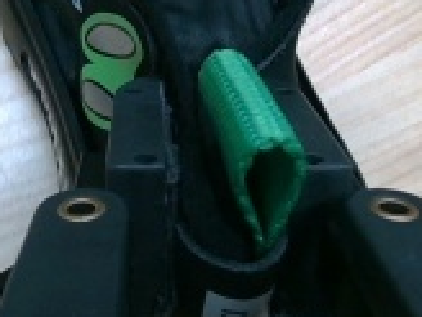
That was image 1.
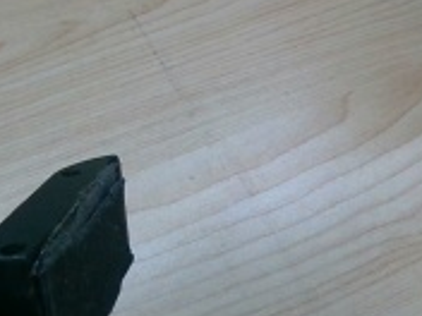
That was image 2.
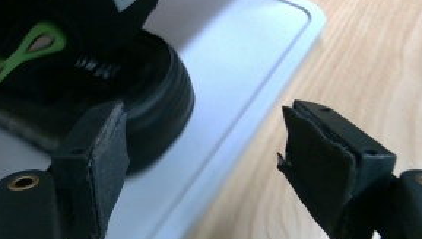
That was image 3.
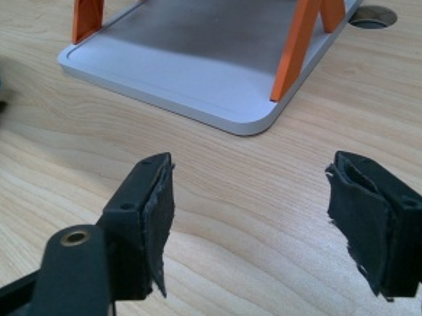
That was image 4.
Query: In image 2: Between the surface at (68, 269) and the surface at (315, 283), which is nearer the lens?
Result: surface at (68, 269)
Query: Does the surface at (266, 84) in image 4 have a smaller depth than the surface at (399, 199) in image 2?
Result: No.
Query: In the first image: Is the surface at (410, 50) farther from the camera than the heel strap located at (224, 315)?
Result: Yes.
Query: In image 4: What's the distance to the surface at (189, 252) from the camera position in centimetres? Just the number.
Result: 18.1
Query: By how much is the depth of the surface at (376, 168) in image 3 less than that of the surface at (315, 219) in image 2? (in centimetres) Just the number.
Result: 12.7
